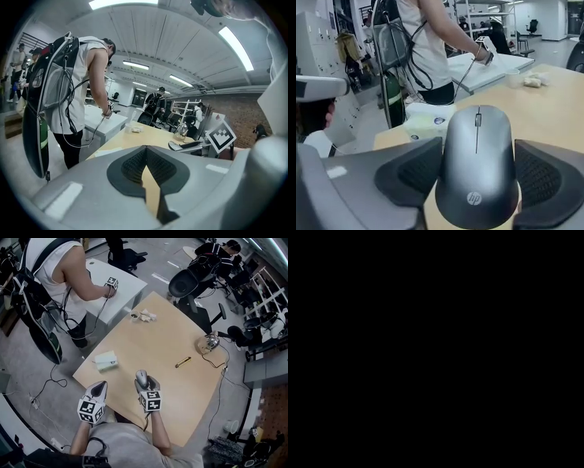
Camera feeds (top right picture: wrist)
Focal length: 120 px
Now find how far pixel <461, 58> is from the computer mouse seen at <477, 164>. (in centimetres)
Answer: The distance is about 114.0 centimetres.
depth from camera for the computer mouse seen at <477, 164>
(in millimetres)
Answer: Somewhere near 85 millimetres.
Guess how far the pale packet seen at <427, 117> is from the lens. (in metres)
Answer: It's about 0.325 metres away.
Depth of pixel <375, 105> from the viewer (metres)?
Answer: Estimated at 2.694 metres.
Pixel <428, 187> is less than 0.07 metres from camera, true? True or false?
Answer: false
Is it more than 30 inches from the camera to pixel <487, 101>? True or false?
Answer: false
